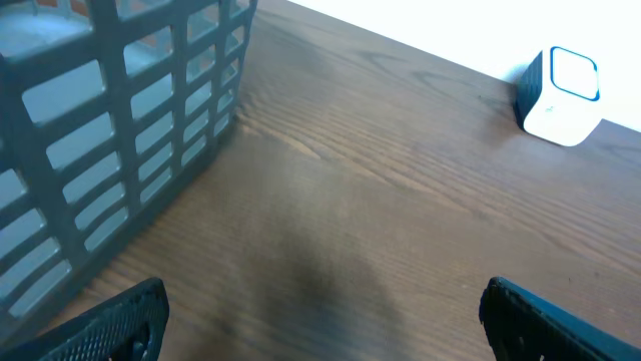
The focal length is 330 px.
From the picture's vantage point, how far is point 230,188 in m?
0.273

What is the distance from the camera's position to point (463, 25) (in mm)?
525

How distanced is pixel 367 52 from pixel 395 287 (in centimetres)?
37.4

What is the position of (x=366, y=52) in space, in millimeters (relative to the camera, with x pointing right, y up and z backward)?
(65, 197, -499)

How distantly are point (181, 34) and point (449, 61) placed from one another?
522 millimetres

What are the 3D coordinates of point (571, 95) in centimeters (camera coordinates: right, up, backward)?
(32.6, 11.2, -42.3)

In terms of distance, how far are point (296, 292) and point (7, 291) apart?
0.151 m

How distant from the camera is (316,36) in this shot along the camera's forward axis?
0.493 metres

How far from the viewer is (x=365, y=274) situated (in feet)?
0.824

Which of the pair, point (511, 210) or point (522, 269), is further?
point (511, 210)

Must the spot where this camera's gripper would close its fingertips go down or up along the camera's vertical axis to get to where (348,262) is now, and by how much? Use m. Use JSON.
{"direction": "down", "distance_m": 0.030}

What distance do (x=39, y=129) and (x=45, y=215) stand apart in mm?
40

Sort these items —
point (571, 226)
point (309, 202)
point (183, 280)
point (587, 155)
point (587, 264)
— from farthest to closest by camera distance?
1. point (587, 155)
2. point (571, 226)
3. point (587, 264)
4. point (309, 202)
5. point (183, 280)

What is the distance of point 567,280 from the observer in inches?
11.78

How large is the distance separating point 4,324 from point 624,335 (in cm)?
42.1

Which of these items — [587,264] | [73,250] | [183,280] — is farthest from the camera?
[587,264]

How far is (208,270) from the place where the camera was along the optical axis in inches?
8.80

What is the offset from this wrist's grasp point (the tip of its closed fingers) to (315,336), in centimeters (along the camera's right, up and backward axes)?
(-0.4, -6.8, -11.7)

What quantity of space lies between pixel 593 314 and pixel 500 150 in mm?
205

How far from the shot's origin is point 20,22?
30.4 cm

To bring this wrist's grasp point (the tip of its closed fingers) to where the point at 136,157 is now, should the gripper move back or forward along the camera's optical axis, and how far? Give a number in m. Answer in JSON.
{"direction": "forward", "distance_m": 0.064}

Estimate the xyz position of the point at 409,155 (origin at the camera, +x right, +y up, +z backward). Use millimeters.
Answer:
(95, 28, -360)

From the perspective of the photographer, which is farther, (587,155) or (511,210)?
(587,155)

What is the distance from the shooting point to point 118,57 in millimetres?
115

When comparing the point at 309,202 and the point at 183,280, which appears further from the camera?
the point at 309,202

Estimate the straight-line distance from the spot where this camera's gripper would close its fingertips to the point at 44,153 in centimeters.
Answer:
10.2

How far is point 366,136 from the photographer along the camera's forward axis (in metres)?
0.364
